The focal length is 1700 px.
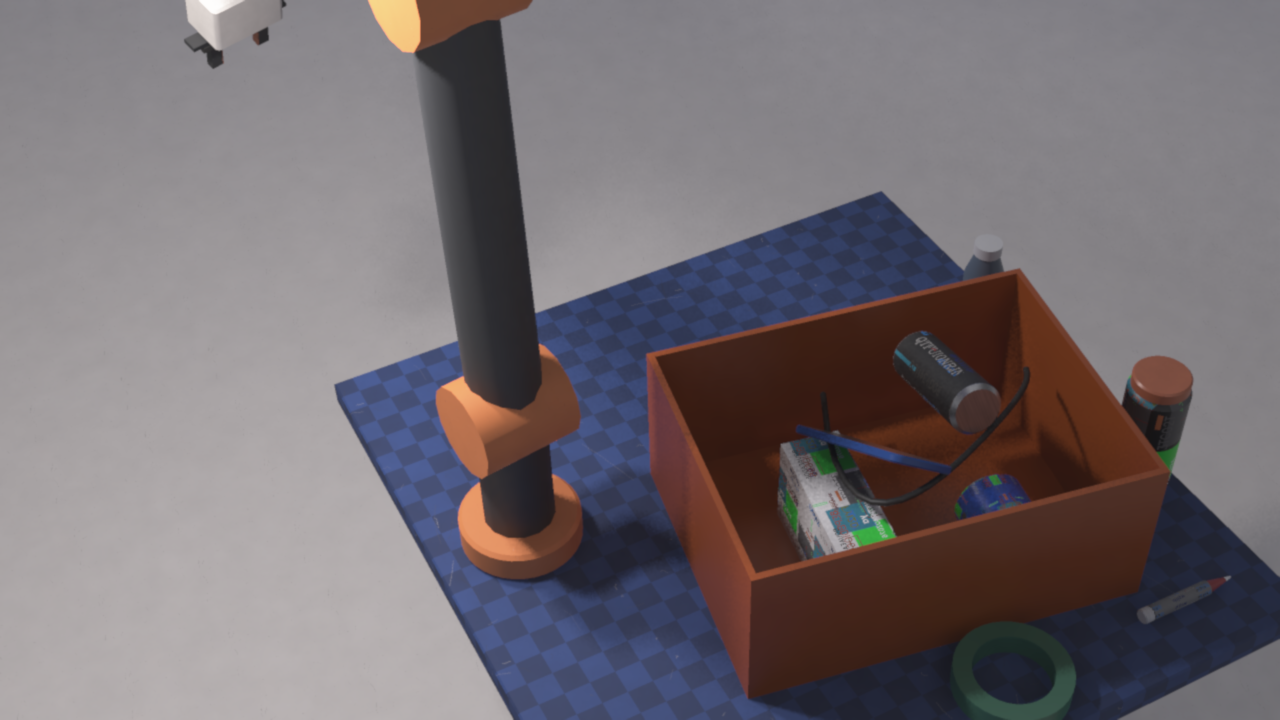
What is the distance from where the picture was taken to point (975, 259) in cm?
182.2

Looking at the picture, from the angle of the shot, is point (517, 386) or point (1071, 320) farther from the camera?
point (1071, 320)

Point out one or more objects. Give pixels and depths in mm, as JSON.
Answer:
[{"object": "phone", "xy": [874, 449], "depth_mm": 1531}]

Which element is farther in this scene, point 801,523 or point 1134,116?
point 1134,116

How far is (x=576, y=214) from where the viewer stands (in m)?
3.535

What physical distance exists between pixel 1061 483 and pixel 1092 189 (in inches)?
76.51

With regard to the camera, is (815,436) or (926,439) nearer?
(815,436)

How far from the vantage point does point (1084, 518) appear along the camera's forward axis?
60.39 inches

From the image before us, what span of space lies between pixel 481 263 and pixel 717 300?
0.580 metres

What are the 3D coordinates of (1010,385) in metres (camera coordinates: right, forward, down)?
(0.395, 1.809, 0.027)

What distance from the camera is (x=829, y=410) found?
1.783 m

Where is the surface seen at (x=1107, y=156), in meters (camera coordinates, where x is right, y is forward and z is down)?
(1.000, 3.632, -0.435)

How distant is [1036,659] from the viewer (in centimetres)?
158.2

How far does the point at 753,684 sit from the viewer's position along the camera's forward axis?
5.085 feet

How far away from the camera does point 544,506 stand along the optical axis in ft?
5.432

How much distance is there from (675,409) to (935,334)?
32.1 centimetres

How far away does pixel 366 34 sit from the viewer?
4063 millimetres

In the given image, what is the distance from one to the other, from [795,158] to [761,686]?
223.6 centimetres
